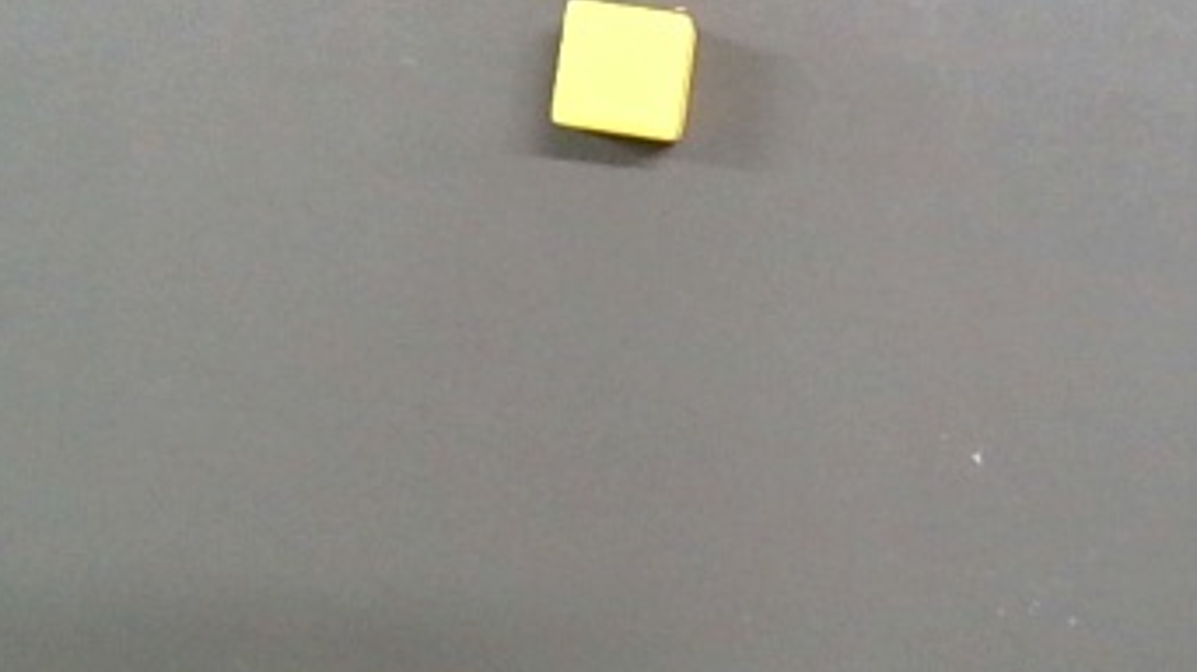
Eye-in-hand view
> How wide is the yellow block where the fingers would close on it? I need it in millimetres.
54
